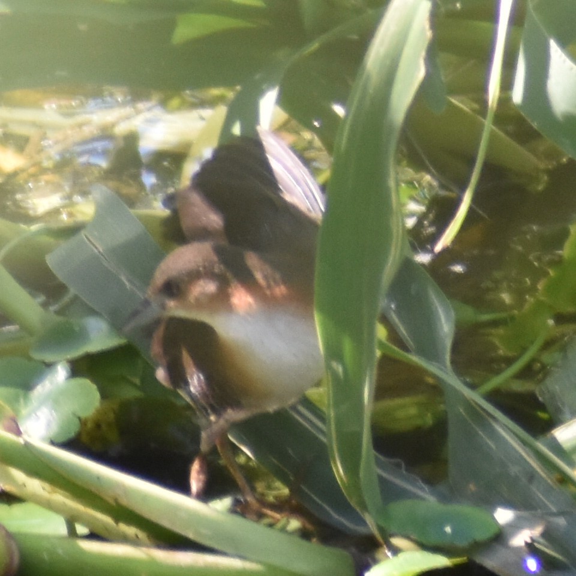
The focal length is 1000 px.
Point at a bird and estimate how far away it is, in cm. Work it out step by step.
Location: (240, 292)
Opposite edges: (198, 490), (261, 130)
Apparent size = √((261 − 198)² + (490 − 130)²) = 365 px
True size ≈ 12.4 cm
Distance from the camera = focal length × true size ÷ apparent size = 1000 × 12.4 ÷ 365 = 34.0 cm
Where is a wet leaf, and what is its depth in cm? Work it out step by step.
Location: (440, 524)
Opposite edges: (384, 516), (499, 531)
Apparent size = √((499 − 384)² + (531 − 516)²) = 116 px
True size ≈ 3.2 cm
Distance from the camera = focal length × true size ÷ apparent size = 1000 × 3.2 ÷ 116 = 27.6 cm
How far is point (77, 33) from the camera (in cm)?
40.7
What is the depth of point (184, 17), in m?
0.410
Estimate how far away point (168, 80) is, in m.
0.422
